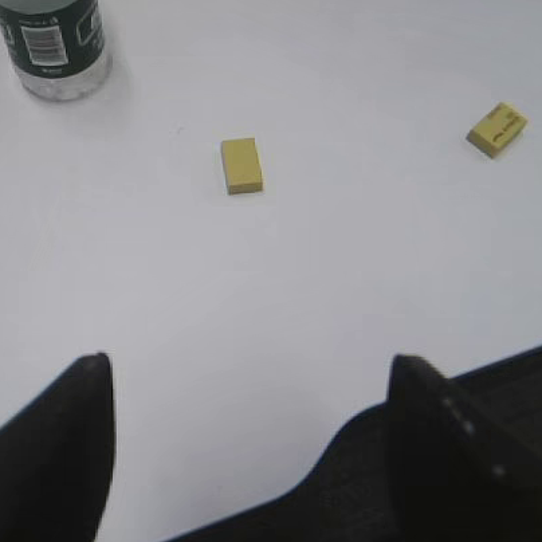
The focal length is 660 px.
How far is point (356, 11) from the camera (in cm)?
47.4
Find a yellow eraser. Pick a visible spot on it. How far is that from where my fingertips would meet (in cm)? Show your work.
Where the fingertips would meet: at (246, 400), depth ≈ 12.0 cm
Yellow eraser: at (503, 122), depth ≈ 41.7 cm
Forward = object depth - fingertip depth = 41.7 - 12.0 = 29.7 cm
Right of the fingertips ≈ 16.7 cm
Down from the fingertips ≈ -9.7 cm
Straight-line distance = √(forward² + right² + down²) = √(29.7² + 16.7² + (-9.7)²) = 35.4 cm
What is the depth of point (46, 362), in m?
0.34
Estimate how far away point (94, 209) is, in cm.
38.9
